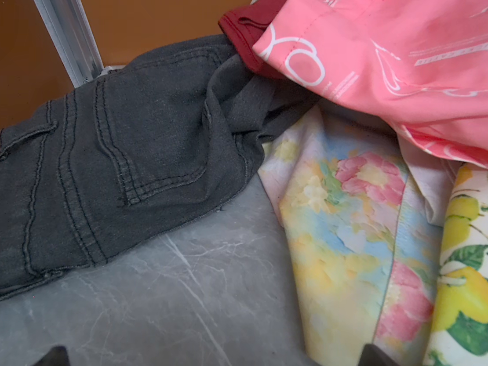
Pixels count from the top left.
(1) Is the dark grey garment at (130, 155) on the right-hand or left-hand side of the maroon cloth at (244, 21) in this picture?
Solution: left
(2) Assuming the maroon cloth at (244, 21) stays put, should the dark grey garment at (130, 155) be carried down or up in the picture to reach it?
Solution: up
